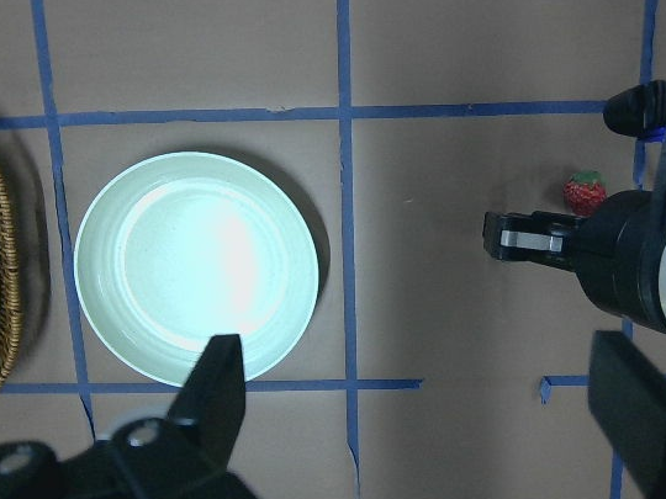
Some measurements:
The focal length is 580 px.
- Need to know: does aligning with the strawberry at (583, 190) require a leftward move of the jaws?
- No
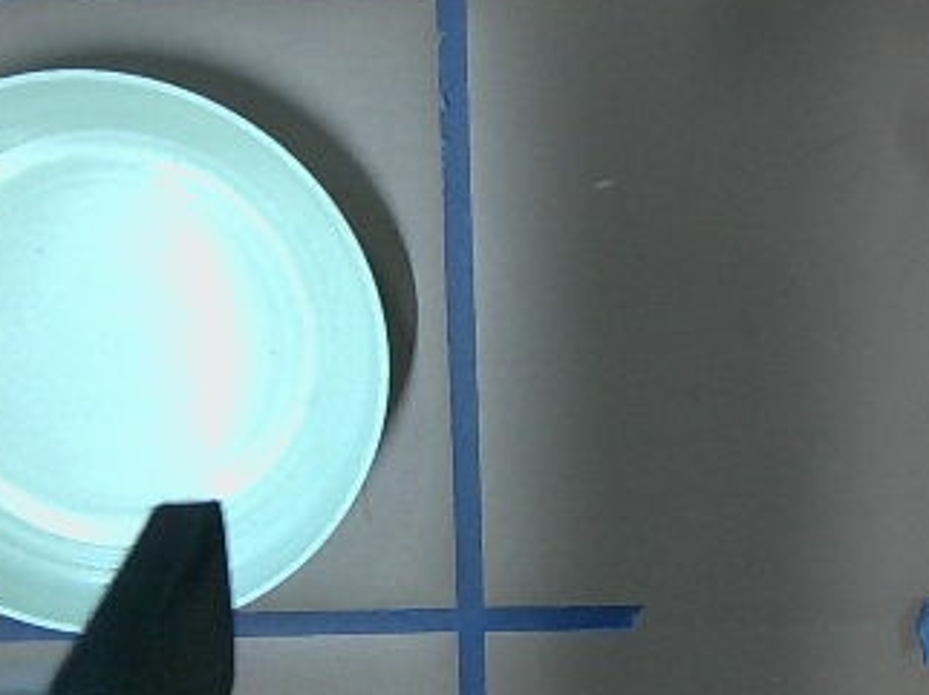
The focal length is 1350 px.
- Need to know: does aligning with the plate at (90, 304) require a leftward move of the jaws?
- Yes
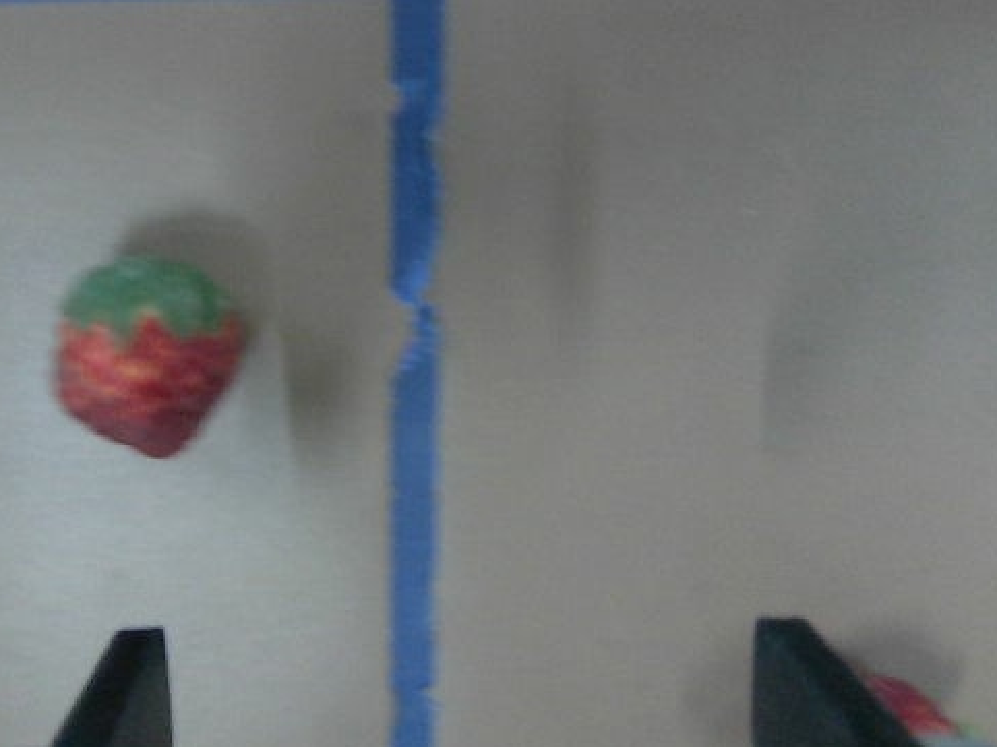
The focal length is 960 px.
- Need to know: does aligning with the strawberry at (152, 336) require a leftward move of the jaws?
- Yes
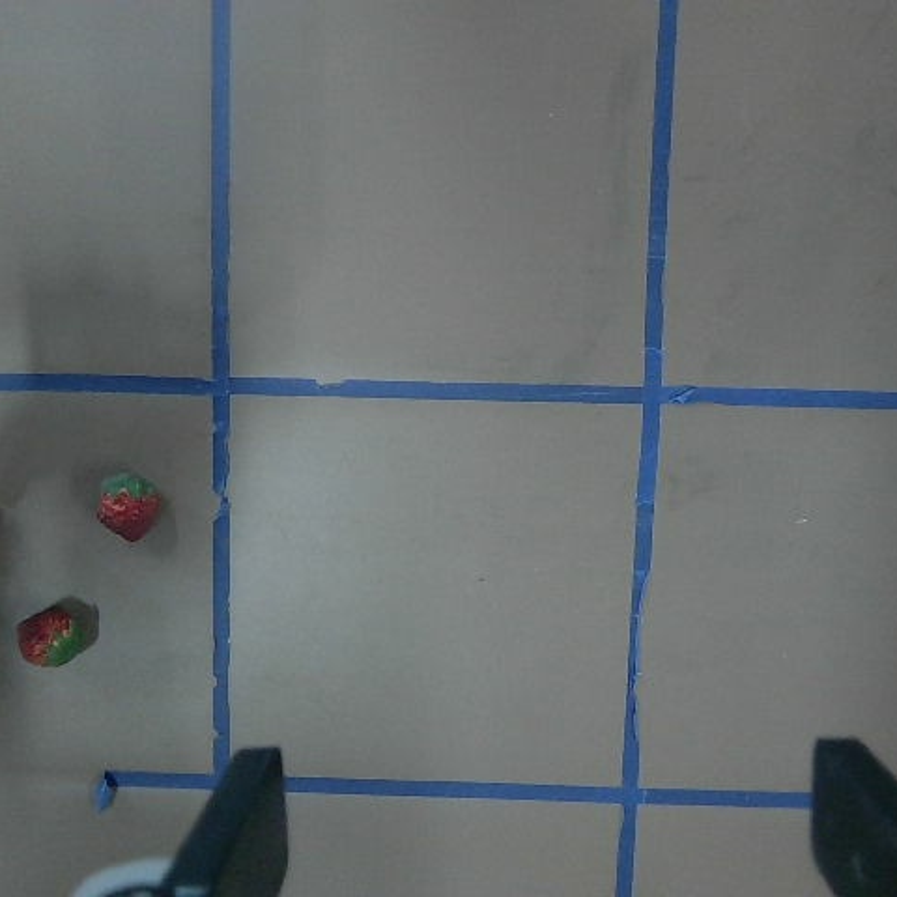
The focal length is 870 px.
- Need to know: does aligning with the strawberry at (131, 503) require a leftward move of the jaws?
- Yes
